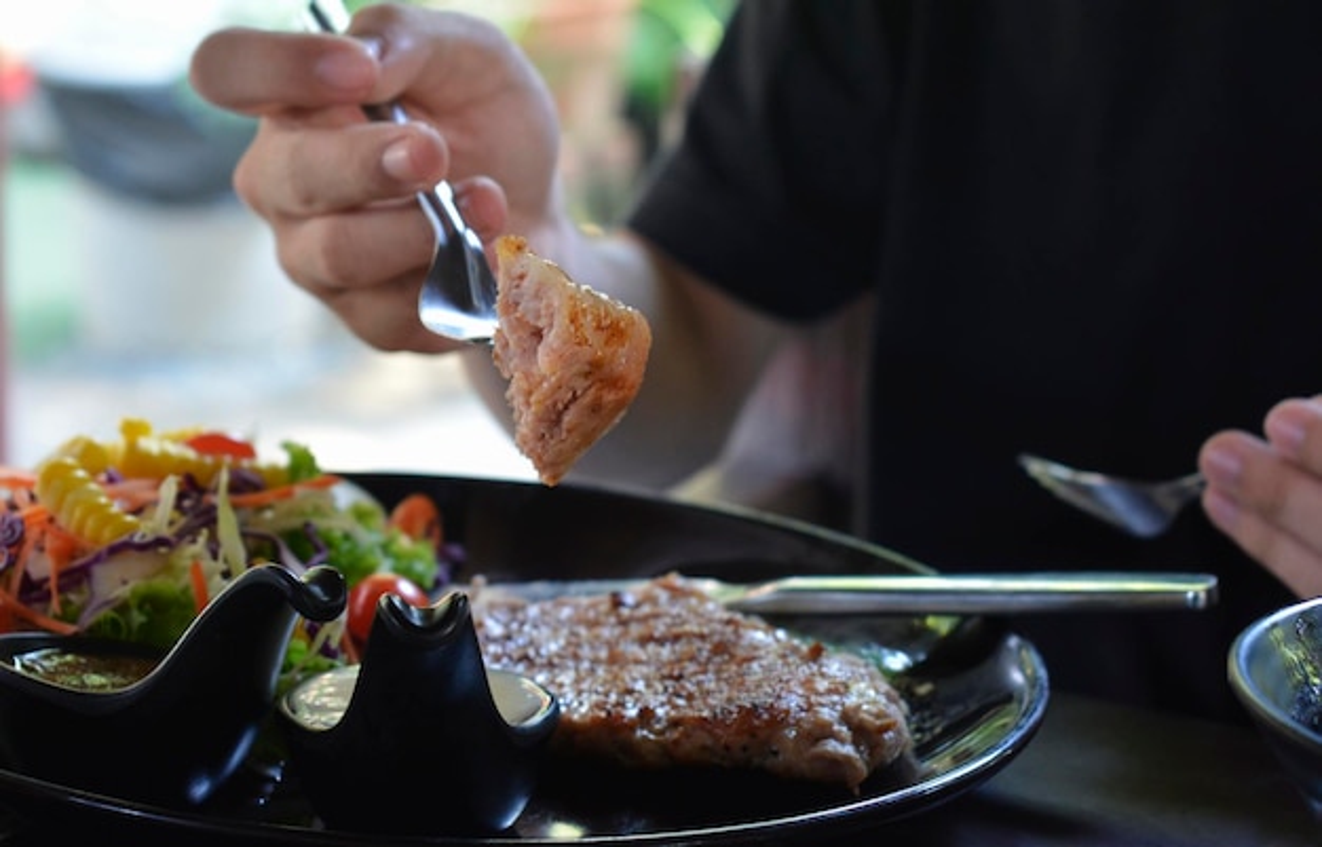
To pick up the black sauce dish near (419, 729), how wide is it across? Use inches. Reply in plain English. Measured across, the black sauce dish near (419, 729) comes to 2.4 inches.
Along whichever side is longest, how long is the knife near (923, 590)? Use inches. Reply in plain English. The real-world length of the knife near (923, 590) comes to approximately 8.0 inches.
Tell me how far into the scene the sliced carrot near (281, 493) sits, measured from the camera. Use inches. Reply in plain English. The distance between the lens and the sliced carrot near (281, 493) is 27.4 inches.
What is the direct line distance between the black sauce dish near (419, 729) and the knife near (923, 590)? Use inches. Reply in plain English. Taking depth into account, the black sauce dish near (419, 729) and the knife near (923, 590) are 7.0 inches apart.
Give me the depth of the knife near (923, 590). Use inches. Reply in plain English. The camera's distance to the knife near (923, 590) comes out to 26.1 inches.
